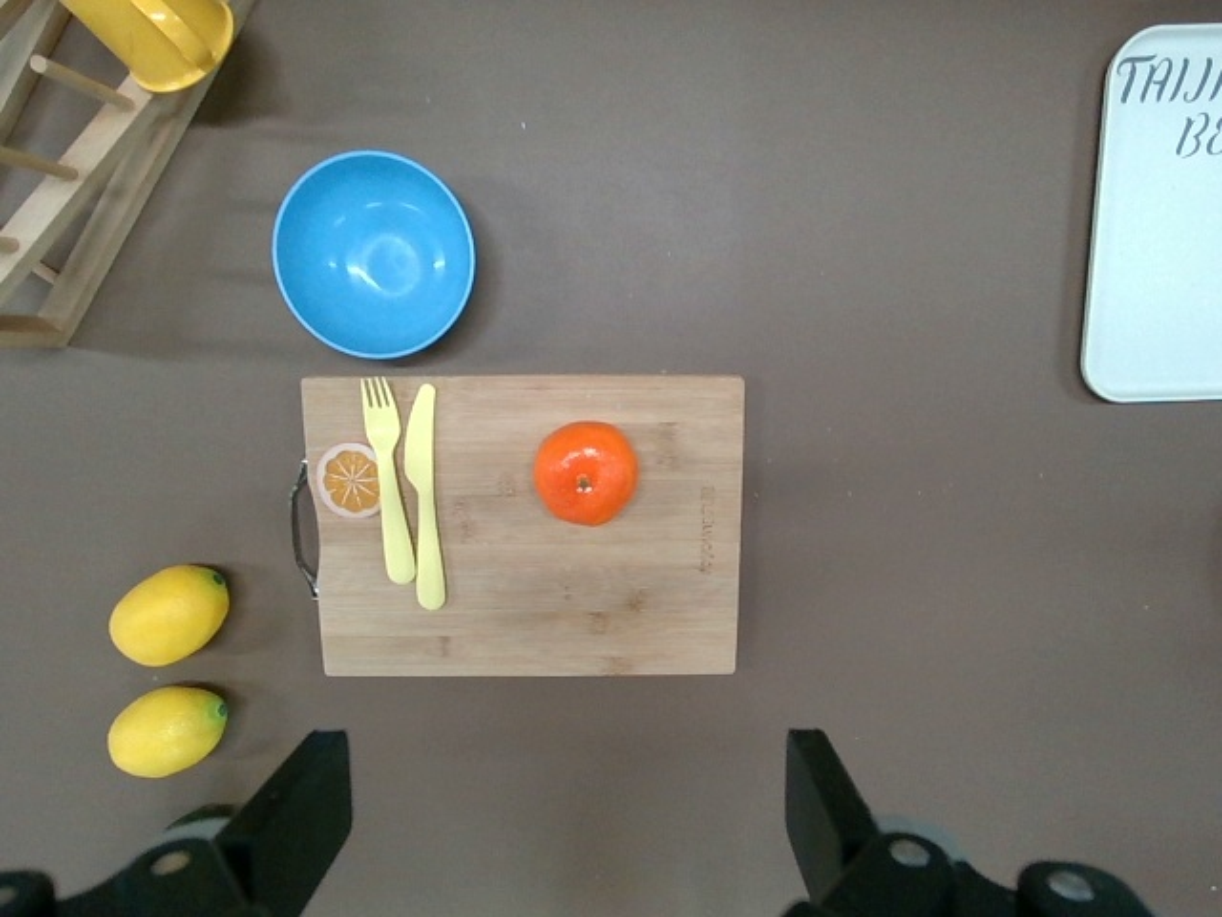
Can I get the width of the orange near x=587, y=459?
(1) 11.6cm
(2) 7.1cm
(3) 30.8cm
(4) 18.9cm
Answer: (2)
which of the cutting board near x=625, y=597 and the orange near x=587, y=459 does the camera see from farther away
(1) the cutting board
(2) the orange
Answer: (1)
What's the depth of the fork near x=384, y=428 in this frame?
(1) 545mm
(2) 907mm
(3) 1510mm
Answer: (1)
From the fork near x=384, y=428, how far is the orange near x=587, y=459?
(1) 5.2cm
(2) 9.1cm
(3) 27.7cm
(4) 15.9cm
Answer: (4)
